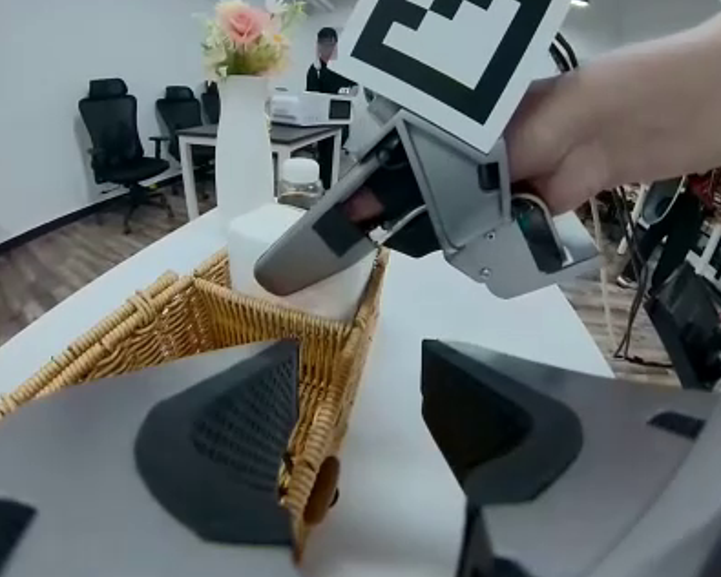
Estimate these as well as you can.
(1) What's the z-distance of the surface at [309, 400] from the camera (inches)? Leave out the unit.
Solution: 8.1
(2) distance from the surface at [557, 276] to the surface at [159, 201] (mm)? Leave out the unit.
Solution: 2761
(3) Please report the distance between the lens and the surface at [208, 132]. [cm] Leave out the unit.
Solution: 127.7
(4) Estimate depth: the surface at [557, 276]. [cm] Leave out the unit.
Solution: 12.9
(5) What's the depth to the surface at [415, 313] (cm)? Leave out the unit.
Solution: 30.8
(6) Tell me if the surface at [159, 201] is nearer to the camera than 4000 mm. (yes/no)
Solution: yes
